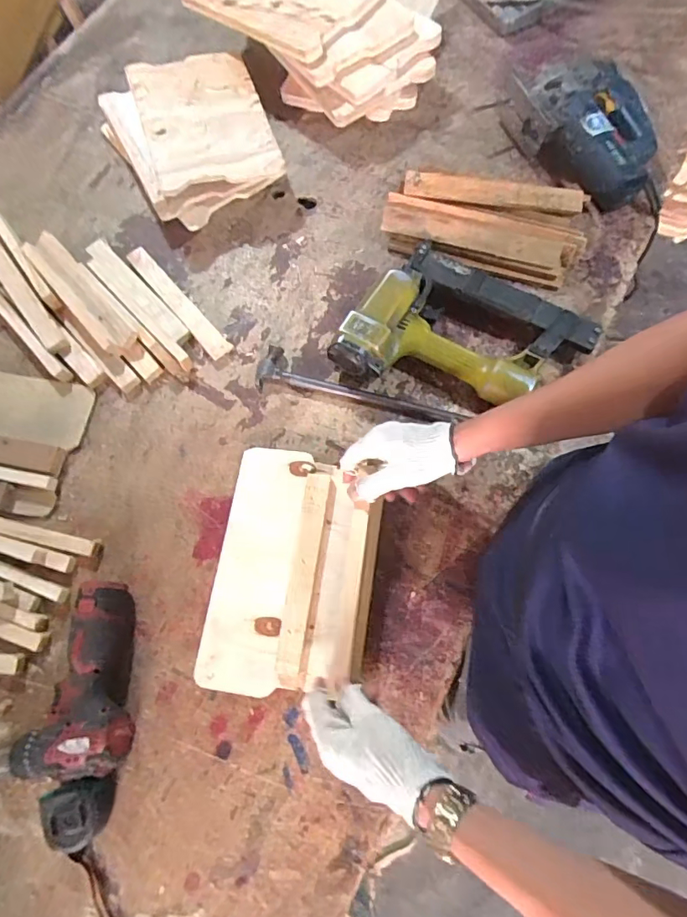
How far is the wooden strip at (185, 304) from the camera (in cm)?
73.7
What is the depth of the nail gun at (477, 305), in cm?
66.2
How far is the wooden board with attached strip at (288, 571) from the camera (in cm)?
58.8
